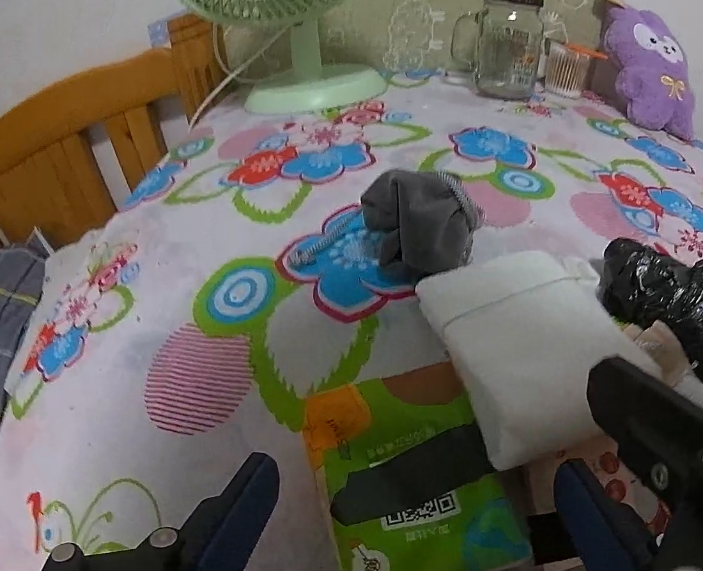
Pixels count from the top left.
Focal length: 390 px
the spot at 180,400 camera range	15.7 cm
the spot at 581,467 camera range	7.7 cm
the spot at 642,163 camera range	29.9 cm
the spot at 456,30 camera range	47.4 cm
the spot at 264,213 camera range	25.4 cm
